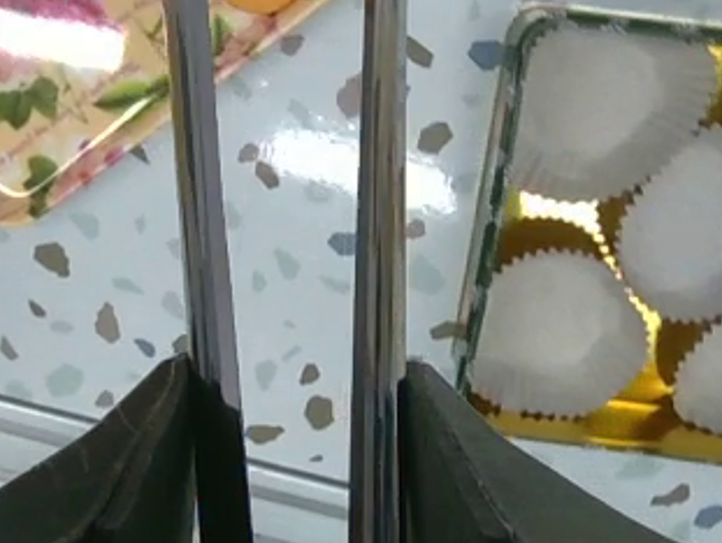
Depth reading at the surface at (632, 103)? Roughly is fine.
about 0.36 metres

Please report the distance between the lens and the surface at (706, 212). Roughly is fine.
about 0.37 metres

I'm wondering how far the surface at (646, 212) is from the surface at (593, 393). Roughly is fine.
about 0.08 metres

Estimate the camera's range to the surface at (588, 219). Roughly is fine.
about 0.38 metres

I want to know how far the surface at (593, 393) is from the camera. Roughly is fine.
about 0.40 metres

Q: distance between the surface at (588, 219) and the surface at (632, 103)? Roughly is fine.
about 0.05 metres

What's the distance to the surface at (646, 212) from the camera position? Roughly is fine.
about 0.37 metres

